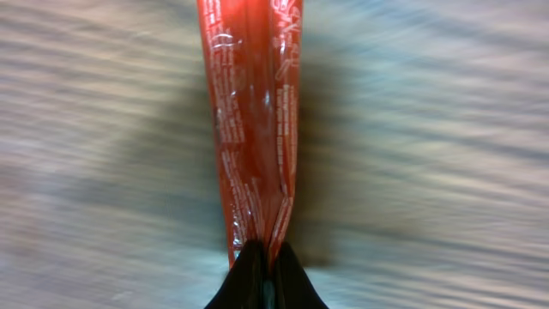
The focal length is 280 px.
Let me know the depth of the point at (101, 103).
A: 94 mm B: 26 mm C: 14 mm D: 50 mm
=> A: 94 mm
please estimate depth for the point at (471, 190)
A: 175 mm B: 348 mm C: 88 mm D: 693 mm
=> C: 88 mm
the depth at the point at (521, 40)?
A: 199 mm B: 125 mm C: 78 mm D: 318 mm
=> C: 78 mm
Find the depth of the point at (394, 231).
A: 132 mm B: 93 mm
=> B: 93 mm
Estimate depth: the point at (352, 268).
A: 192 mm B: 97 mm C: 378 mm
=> B: 97 mm
